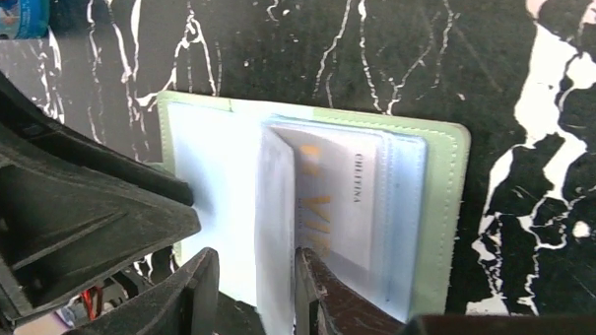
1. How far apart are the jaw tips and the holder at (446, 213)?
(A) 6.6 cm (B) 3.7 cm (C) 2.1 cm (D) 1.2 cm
A
